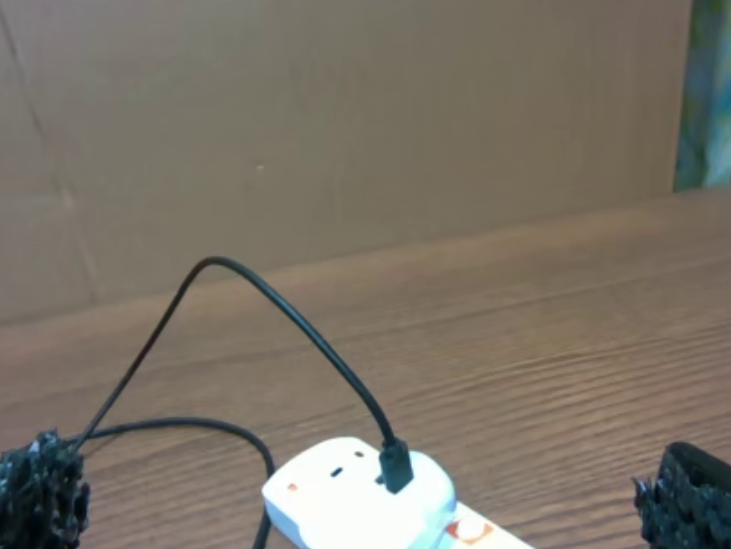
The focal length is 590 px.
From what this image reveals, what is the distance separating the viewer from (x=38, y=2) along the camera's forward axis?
50.0cm

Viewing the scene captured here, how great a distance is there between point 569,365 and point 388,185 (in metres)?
0.278

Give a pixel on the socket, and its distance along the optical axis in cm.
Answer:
[363,502], 26.2 cm

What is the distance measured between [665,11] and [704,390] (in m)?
0.415

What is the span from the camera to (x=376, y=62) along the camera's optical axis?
1.840 ft

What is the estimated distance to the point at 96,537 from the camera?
13.45 inches

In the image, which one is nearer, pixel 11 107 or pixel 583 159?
pixel 11 107

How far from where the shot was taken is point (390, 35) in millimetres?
553

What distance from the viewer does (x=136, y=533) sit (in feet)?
1.114

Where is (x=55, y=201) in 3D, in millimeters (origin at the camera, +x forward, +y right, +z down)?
(565, -299, -71)

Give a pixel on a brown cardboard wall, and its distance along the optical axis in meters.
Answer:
(342,96), 0.569 meters

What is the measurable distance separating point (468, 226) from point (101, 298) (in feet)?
1.294

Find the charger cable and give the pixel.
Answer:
[323,345]

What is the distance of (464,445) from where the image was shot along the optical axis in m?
0.360

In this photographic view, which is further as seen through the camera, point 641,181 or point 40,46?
point 641,181

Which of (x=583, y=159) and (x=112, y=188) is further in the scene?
(x=583, y=159)

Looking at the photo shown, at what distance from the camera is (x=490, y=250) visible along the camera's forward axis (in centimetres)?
59.9

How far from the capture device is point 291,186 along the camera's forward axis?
59.5 centimetres

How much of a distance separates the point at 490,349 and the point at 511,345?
1.7 cm

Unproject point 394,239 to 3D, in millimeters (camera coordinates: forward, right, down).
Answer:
(635, 32, -39)
